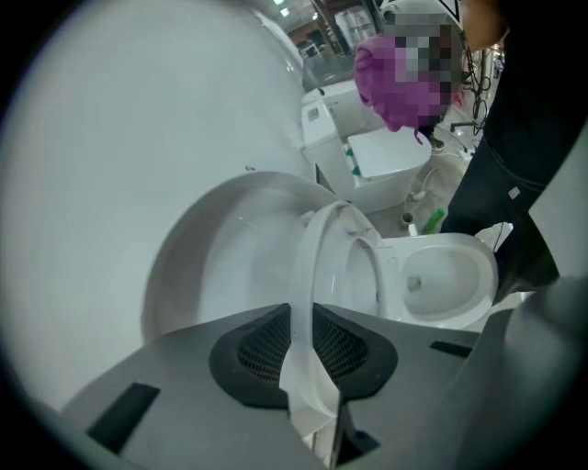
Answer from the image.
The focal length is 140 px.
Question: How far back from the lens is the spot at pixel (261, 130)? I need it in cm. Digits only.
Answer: 66.7

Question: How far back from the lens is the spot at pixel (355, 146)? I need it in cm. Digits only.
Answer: 71.7

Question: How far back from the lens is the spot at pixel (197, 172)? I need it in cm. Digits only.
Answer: 36.3

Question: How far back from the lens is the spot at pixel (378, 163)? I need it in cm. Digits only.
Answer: 62.1

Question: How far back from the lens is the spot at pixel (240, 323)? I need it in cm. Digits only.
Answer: 7.1

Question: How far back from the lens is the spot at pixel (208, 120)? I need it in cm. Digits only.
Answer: 39.3

